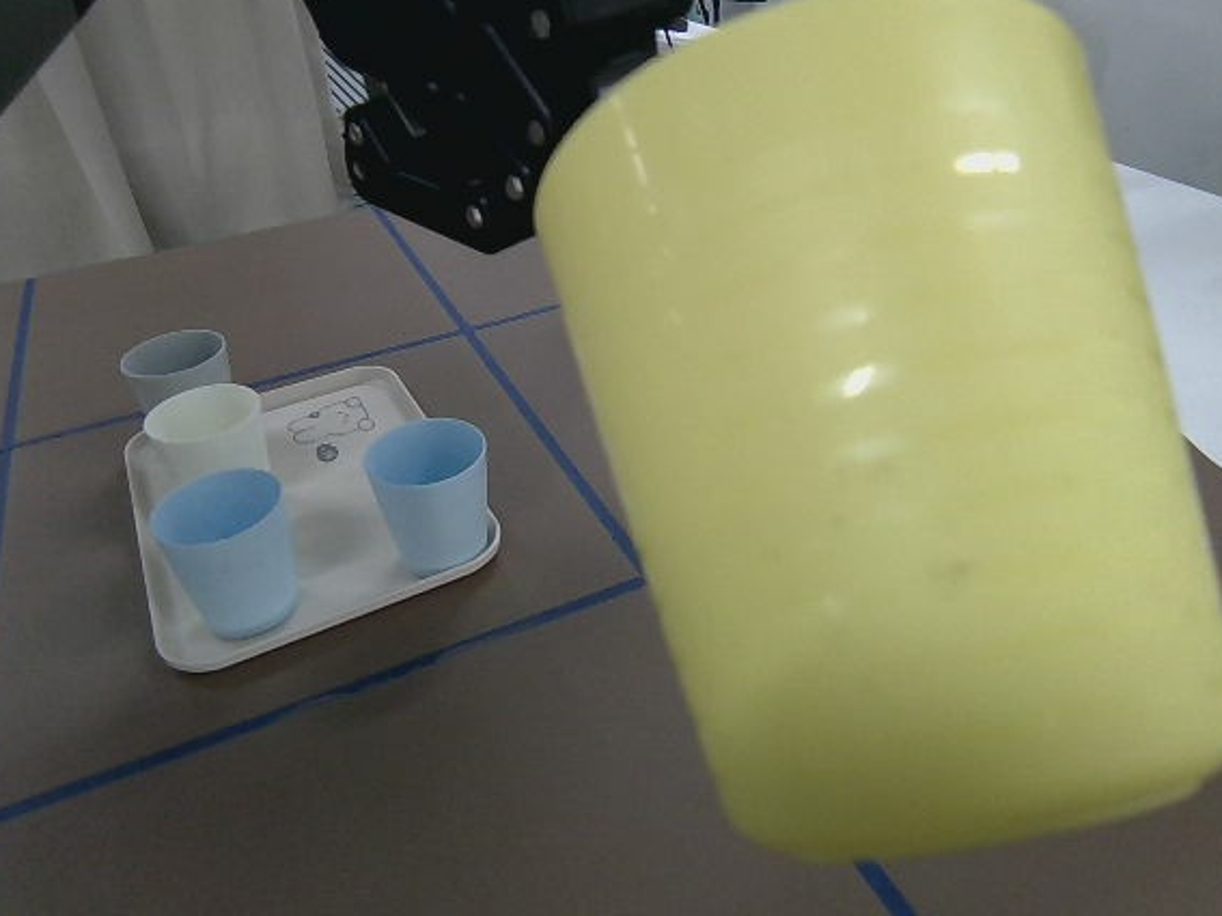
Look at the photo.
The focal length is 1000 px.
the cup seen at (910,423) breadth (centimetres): 7.9
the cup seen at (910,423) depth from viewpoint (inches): 4.9
